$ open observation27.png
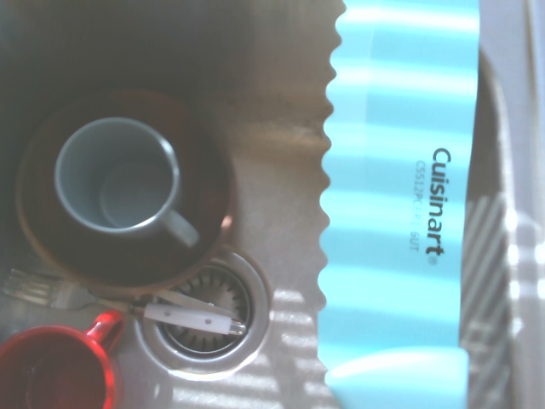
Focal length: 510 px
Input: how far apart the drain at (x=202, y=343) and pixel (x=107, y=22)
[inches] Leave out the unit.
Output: 11.2
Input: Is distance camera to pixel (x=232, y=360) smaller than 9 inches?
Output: No
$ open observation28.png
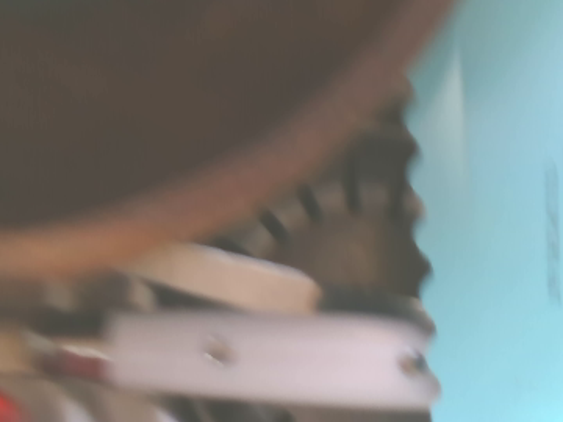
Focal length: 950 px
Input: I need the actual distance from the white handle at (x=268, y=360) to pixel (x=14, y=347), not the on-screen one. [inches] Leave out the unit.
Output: 1.8
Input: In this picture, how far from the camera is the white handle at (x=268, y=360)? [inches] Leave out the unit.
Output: 6.6
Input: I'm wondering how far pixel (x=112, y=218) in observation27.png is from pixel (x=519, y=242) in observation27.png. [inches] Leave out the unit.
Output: 12.4
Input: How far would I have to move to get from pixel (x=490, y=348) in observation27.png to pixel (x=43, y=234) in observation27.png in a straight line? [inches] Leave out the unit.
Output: 13.2
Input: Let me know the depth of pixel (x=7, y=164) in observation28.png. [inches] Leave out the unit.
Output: 6.2
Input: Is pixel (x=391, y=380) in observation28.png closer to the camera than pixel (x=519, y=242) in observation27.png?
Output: Yes
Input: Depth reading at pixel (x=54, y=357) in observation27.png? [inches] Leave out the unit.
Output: 16.5
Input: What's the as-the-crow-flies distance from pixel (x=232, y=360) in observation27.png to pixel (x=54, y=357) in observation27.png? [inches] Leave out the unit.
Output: 5.7
